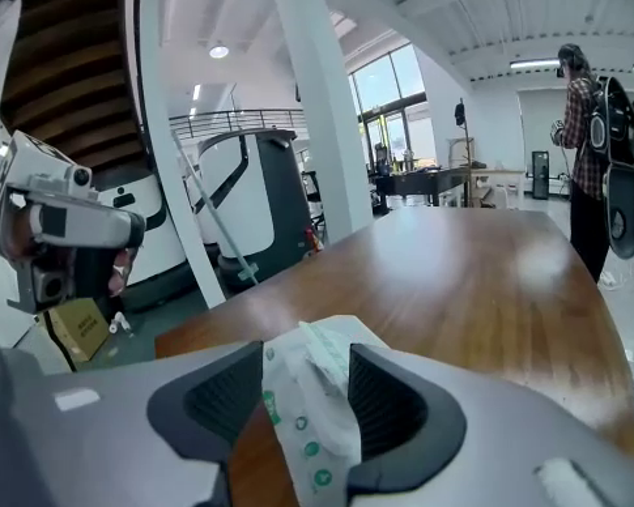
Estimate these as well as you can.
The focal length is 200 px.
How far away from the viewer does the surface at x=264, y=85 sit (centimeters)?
The depth of the surface at x=264, y=85 is 547.6 cm.

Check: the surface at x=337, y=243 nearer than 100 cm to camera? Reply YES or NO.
YES

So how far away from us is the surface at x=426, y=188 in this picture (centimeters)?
The estimated depth of the surface at x=426, y=188 from the camera is 119.2 cm.

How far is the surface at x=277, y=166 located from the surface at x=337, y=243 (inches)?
The distance of the surface at x=277, y=166 from the surface at x=337, y=243 is about 36.6 in.

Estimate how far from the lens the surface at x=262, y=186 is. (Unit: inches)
The z-distance from the camera to the surface at x=262, y=186 is 47.6 in.

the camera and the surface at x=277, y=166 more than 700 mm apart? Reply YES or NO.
YES

